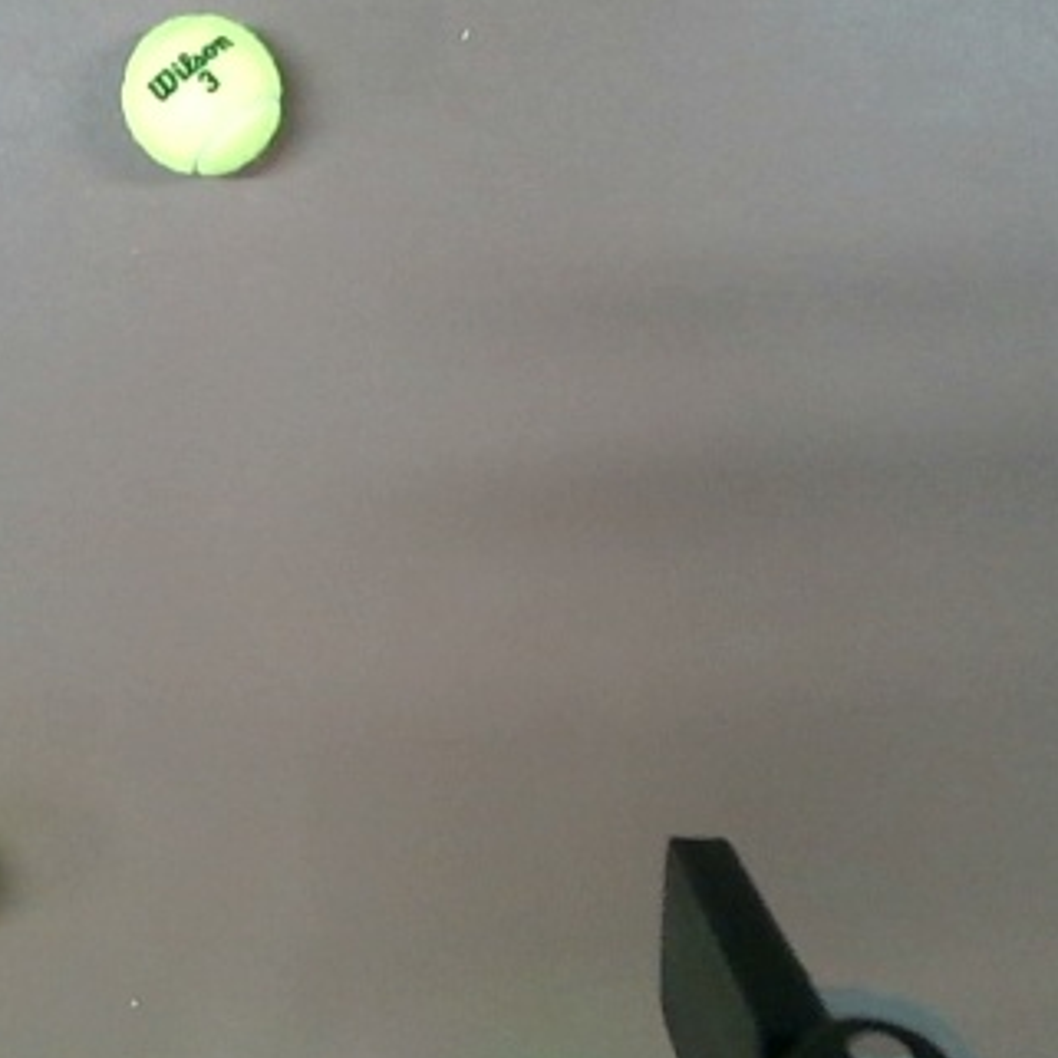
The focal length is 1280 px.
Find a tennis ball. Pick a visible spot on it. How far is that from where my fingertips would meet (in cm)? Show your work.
Where the fingertips would meet: pixel (289, 909), depth ≈ 16.4 cm
Tennis ball: pixel (202, 74), depth ≈ 53.0 cm
Ahead = object depth − fingertip depth = 53.0 − 16.4 = 36.6 cm
Right of the fingertips ≈ -5.9 cm
Down from the fingertips ≈ -20.8 cm
Straight-line distance = √(ahead² + right² + down²) = √(36.6² + (-5.9)² + (-20.8)²) = 42.5 cm
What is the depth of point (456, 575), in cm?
64.4
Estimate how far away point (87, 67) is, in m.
0.587
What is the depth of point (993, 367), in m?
0.631
